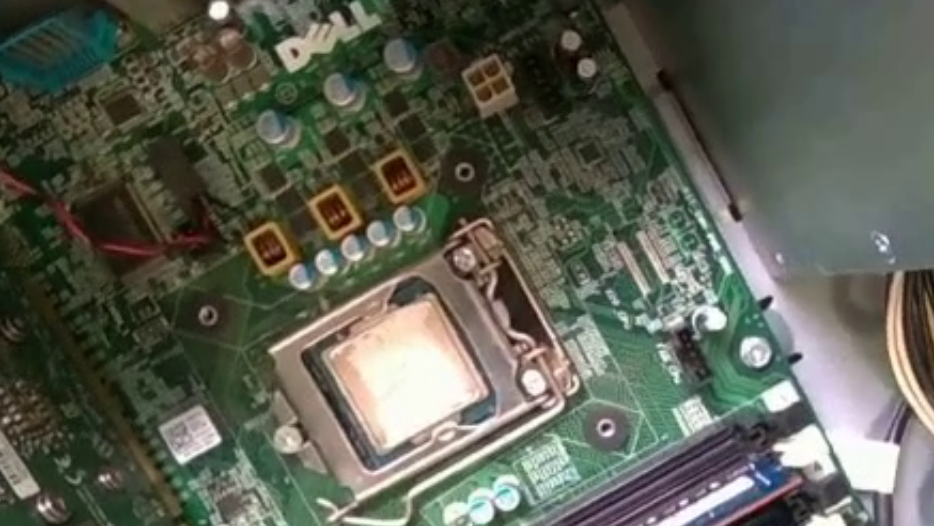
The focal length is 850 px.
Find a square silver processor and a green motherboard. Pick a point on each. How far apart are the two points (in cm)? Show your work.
Square silver processor: at (441, 366), depth: about 21.3 cm
Green motherboard: at (351, 276), depth: about 21.4 cm
Gap across the image: about 3.2 cm
Depth gap = 21.4 - 21.3 = 0.1 cm
Total distance = sqrt(gap across the image^2 + depth gap^2) = sqrt(3.2^2 + 0.1^2) = 3.2 cm
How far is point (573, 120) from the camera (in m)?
0.214
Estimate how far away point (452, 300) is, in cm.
21.3
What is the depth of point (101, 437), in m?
0.200
